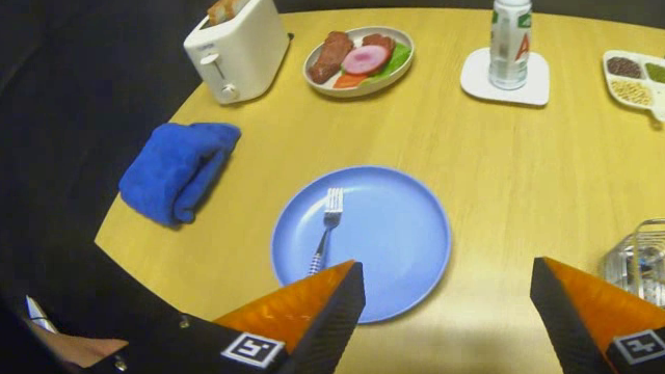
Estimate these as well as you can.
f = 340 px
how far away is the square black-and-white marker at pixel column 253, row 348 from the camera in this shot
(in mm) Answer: 83 mm
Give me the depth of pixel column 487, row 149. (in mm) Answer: 398 mm
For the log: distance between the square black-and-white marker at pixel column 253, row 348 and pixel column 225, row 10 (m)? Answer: 0.637 m
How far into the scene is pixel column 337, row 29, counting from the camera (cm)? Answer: 72.4 cm
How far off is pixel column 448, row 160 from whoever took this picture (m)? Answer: 0.410 m
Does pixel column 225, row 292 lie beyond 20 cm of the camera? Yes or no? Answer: yes
